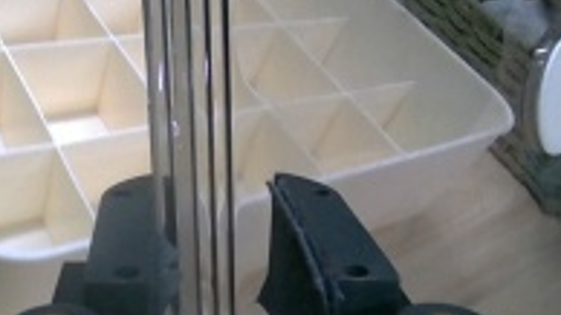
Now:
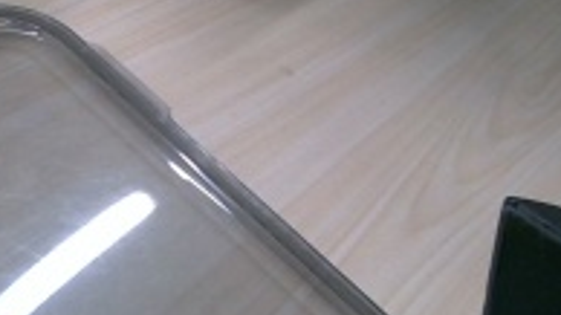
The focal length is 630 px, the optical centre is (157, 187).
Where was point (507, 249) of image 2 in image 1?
on the gripper
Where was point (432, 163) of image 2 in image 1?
out of view
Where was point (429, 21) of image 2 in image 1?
out of view
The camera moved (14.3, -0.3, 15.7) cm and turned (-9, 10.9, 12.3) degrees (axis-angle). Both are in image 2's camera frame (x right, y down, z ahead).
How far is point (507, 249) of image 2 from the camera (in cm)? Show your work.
Same point in image 1: it moves with the camera, so can't triangulate
Depth by eye ≈ 8.9 cm
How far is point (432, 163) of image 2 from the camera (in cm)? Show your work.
Same point in image 1: out of view, so can't triangulate
Depth by eye ≈ 25.4 cm
